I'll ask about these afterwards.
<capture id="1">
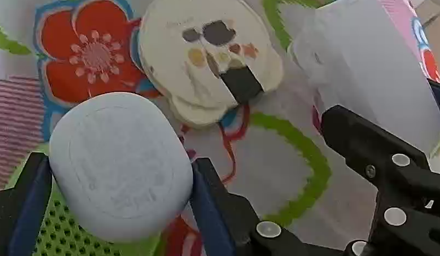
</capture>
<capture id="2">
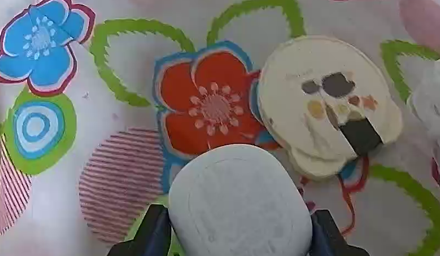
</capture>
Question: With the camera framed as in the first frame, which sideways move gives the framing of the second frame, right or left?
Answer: left

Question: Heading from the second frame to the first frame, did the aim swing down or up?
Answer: down

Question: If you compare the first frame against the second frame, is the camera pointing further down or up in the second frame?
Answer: up

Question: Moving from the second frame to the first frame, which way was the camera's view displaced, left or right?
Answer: right

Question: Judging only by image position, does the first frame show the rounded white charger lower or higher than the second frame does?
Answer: higher

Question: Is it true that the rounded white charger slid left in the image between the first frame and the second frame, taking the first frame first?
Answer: no

